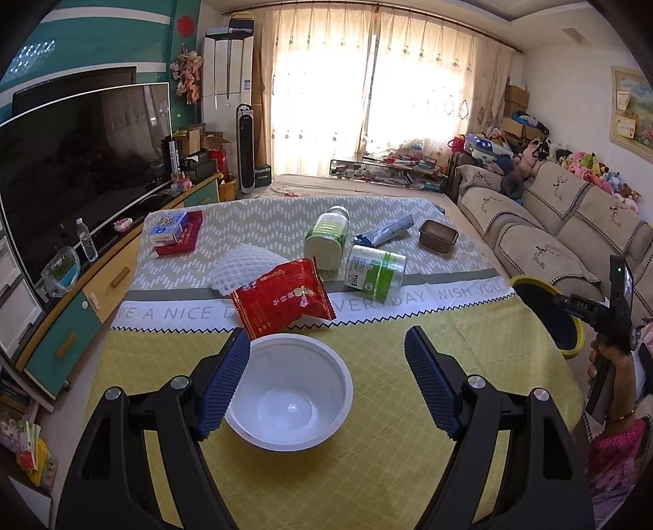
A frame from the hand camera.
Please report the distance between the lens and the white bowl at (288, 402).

19.1 cm

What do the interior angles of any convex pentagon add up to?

They add up to 540 degrees.

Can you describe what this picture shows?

A living room seen past an open two-fingered gripper, with a cloth-covered table holding a bowl, a red packet and some bottles, a television on the left and a sofa on the right.

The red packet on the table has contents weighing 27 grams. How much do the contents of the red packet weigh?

27 grams.

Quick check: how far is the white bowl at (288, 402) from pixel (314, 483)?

7.6 cm

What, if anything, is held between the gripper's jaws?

The gripper is not holding anything; its jaws are open.

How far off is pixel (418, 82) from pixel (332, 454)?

304.7 cm

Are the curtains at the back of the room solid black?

No, they are light-coloured.

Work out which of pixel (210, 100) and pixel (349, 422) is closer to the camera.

pixel (349, 422)

